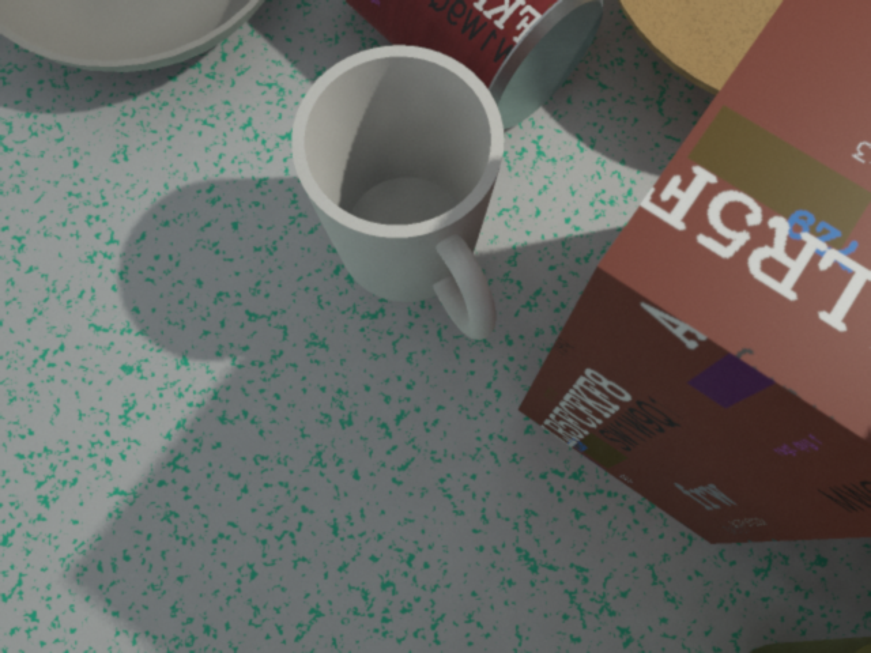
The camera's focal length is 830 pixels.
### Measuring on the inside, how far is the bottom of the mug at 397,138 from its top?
3.4 in.

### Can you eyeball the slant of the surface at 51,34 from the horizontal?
40°.

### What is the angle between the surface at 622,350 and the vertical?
0°.

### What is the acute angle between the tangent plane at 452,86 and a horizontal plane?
87°.

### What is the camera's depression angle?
75°.

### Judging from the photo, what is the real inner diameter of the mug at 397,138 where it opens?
2.6 in.

